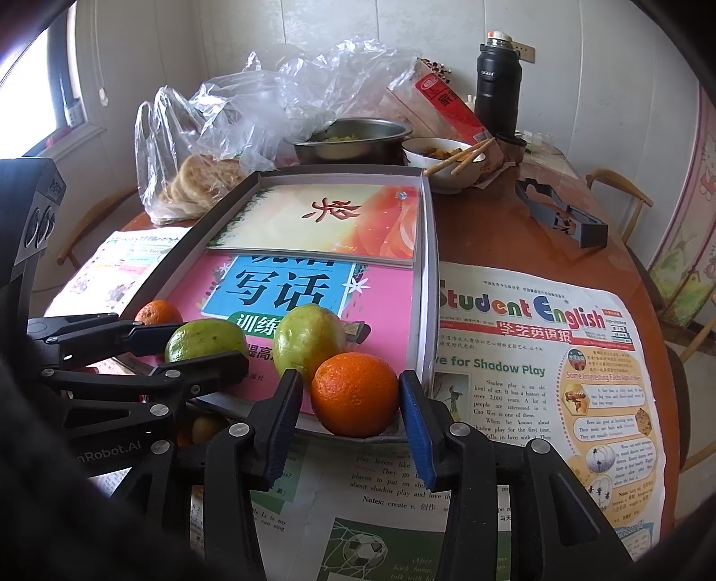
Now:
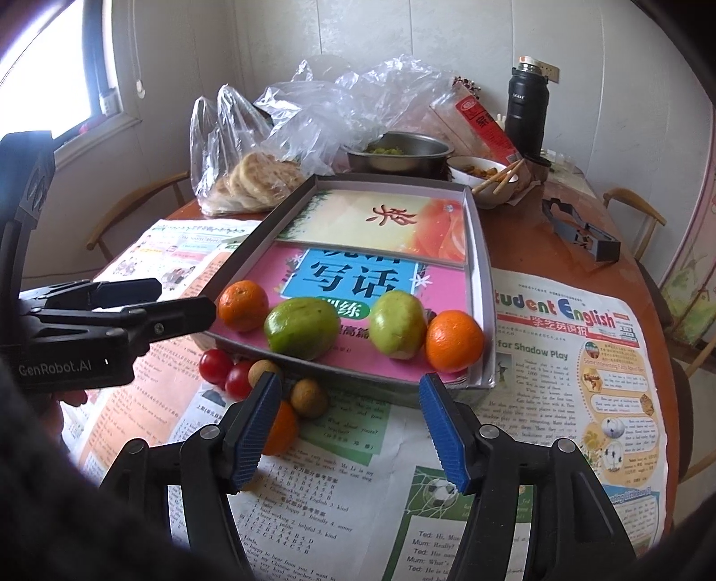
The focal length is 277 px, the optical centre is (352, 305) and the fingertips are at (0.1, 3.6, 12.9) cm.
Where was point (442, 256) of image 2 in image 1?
[384, 254]
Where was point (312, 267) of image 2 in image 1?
[237, 277]
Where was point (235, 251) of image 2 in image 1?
[158, 266]
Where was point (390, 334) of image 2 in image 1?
[289, 363]
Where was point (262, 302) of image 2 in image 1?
[172, 323]
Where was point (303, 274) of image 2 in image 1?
[226, 286]
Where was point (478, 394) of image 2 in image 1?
[399, 447]
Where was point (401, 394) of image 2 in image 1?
[317, 433]
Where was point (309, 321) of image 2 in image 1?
[203, 350]
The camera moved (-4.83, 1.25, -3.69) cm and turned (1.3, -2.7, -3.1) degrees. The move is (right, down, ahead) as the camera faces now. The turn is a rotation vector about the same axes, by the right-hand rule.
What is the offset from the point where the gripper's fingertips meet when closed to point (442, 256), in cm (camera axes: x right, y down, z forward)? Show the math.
In image 1: (384, 254)
Lens distortion: too large to triangulate
Estimated depth ≈ 25.2 cm
Right of the camera ≈ 8.6 cm
Down from the camera ≈ -4.7 cm
Offset = (right, down, depth) - fingertips = (8.6, -4.7, 25.2) - (0.1, 3.6, 12.9) = (8.5, -8.3, 12.3) cm
Would closing now pinch that exact spot? no
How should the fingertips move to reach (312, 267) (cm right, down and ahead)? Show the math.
In image 1: (237, 277)
Lens distortion: too large to triangulate
Estimated depth ≈ 26.5 cm
Right of the camera = (x - centre x) * depth / focal length = (312 - 352) * 26.5 / 277 = -3.8 cm
Down from the camera = (y - centre y) * depth / focal length = (267 - 305) * 26.5 / 277 = -3.6 cm
Offset = (right, down, depth) - fingertips = (-3.8, -3.6, 26.5) - (0.1, 3.6, 12.9) = (-3.9, -7.2, 13.6) cm
Would closing now pinch that exact spot? no
